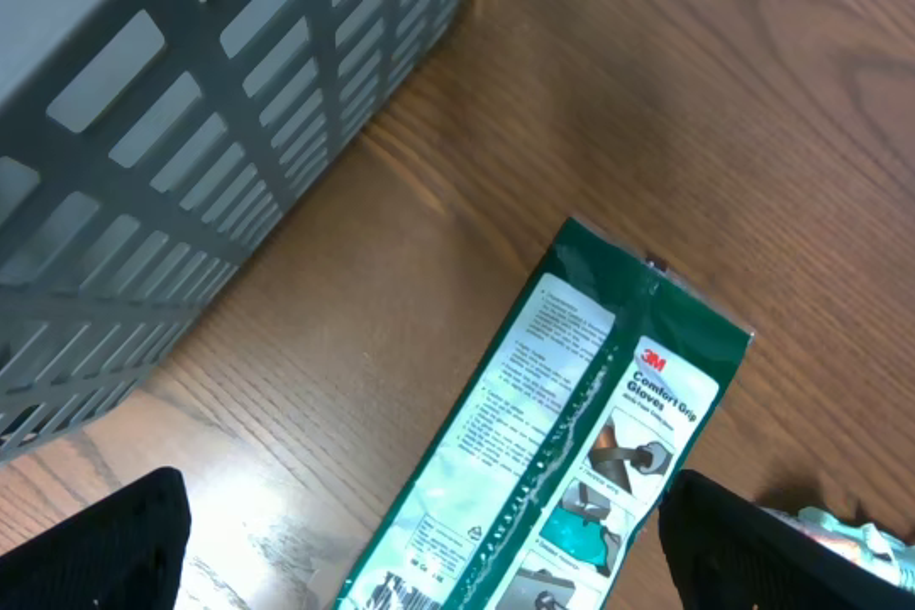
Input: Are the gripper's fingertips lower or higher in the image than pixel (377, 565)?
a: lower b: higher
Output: b: higher
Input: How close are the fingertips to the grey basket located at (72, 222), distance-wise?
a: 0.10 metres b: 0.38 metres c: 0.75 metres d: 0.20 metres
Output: a: 0.10 metres
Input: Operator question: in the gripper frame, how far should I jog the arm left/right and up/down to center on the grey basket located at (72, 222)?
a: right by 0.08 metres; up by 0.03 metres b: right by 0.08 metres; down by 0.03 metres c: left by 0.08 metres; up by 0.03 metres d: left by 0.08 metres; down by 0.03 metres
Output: c: left by 0.08 metres; up by 0.03 metres
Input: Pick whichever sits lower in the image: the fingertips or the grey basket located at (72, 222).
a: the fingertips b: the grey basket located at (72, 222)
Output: a: the fingertips
